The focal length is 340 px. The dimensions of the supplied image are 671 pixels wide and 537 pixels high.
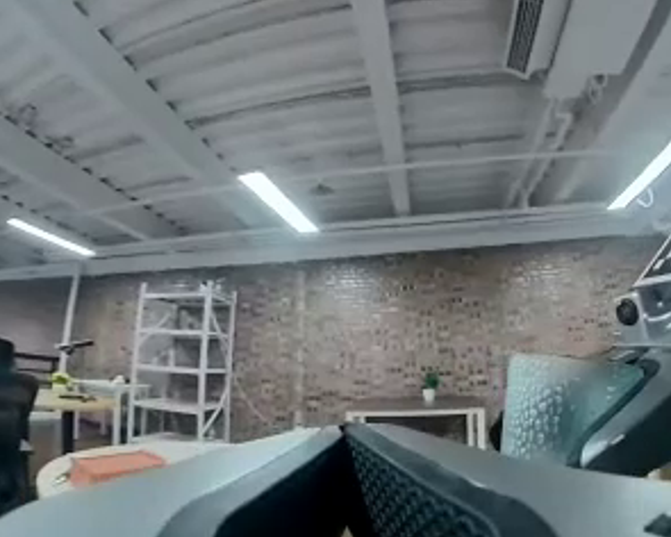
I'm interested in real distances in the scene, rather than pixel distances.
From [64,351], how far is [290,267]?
2.557 meters

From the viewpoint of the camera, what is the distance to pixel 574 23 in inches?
49.68

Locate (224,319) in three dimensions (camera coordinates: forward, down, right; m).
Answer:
(4.197, 0.647, -1.389)

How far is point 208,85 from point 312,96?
0.758 meters

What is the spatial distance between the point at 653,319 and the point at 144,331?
14.614 feet

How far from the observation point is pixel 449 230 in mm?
3674

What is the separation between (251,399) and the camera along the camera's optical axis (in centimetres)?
391.8

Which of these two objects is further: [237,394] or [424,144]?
[237,394]

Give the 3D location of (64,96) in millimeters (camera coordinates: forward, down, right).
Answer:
(2123, -1303, -2146)

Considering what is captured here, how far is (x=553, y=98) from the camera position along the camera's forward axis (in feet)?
6.049

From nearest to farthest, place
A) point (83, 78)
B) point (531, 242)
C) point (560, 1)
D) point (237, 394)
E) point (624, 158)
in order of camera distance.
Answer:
point (560, 1)
point (83, 78)
point (624, 158)
point (531, 242)
point (237, 394)

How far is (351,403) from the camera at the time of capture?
3.665 meters

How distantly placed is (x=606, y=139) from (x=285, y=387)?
3.995 meters

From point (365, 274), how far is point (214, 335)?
1871 mm

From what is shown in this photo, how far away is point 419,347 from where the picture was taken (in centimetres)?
364.3

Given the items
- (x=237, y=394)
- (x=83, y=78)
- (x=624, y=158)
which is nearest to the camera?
(x=83, y=78)

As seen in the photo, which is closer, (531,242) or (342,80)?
(342,80)

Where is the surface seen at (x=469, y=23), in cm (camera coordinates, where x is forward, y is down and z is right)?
(165.6, -144.2, 78.6)

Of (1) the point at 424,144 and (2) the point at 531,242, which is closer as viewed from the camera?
(1) the point at 424,144

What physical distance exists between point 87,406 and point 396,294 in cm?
311.9

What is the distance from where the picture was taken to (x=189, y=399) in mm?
3957

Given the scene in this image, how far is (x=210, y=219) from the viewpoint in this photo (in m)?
4.362

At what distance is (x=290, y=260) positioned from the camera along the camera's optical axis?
4.156m
